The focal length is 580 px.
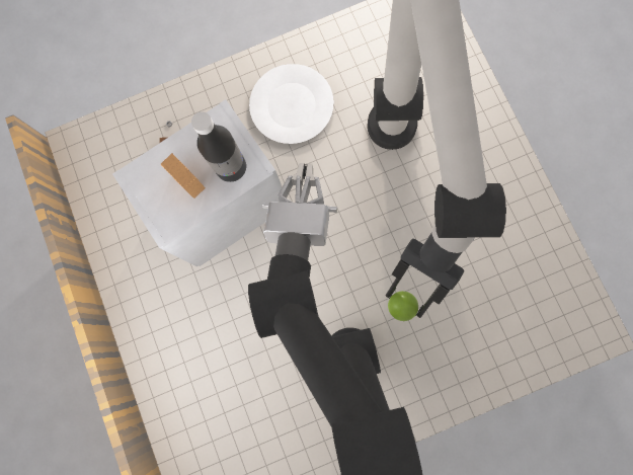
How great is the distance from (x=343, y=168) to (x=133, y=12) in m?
1.353

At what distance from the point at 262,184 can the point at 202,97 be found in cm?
43.3

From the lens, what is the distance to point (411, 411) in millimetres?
1269

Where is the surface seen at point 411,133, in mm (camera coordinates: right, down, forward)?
(220, -241, 1342)

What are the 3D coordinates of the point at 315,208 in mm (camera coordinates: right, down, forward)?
(-2, -49, 963)

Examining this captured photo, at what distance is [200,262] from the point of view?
1.319m

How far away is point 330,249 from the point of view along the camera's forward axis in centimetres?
133.9

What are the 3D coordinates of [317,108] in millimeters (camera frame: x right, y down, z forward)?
(2, -309, 1393)

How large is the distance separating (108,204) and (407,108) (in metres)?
0.731

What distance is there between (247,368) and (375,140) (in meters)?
0.597

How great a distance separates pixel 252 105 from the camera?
139.4 centimetres

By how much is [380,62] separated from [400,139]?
216mm

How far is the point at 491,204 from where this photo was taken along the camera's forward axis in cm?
90.3

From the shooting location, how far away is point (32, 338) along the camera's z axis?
2028 millimetres

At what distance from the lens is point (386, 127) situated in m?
1.308

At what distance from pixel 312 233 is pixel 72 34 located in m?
1.766

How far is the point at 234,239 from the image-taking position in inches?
52.17

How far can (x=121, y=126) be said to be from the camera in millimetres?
1416
